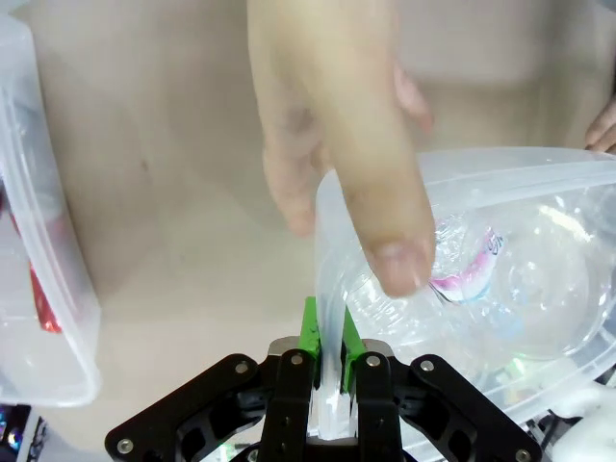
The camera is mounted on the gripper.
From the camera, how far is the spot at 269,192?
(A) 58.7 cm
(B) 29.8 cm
B
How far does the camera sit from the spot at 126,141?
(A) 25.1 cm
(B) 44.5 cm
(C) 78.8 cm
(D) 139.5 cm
A
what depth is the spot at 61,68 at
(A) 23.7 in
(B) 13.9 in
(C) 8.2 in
C
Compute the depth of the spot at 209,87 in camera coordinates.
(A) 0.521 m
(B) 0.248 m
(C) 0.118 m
B
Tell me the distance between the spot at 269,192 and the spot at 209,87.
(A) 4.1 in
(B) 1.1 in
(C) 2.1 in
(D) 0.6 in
A
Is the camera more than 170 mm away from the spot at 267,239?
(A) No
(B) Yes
B
